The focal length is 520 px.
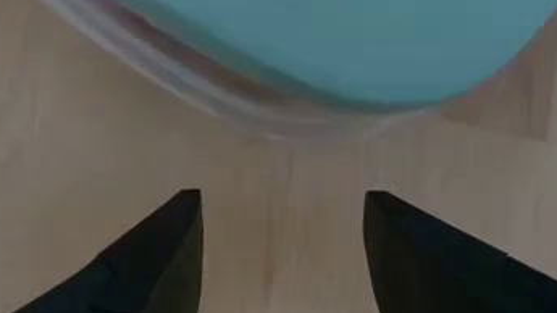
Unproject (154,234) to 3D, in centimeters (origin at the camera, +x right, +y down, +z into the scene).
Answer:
(-2.0, 1.2, 8.3)

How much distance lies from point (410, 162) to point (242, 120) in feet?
0.190

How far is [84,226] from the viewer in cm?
15.9

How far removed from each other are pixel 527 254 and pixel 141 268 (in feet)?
0.502

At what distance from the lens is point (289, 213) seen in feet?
0.560

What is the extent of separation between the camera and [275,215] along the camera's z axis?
6.68 inches

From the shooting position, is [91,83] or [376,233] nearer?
[376,233]

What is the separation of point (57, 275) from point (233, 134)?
6.9 cm

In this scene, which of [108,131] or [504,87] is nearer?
[108,131]

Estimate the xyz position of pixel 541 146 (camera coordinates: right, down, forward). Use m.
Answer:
(0.091, -0.004, 0.188)

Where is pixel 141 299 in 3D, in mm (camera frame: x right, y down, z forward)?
(-17, 17, 64)

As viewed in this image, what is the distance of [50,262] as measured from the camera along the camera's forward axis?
0.156 metres

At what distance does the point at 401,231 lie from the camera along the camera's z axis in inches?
3.50

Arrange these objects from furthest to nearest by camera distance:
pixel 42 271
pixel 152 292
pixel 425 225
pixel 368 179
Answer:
1. pixel 368 179
2. pixel 42 271
3. pixel 425 225
4. pixel 152 292

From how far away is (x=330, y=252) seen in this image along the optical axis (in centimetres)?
17.2

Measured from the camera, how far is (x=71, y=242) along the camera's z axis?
157mm

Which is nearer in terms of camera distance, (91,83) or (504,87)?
(91,83)

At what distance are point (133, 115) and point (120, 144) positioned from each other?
10 millimetres

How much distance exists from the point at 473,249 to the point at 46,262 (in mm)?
126

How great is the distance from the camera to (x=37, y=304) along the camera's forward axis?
0.063 m

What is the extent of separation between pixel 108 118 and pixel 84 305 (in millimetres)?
110

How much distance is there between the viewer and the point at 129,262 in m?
0.073

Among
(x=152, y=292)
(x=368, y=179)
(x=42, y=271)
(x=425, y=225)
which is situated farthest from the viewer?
(x=368, y=179)
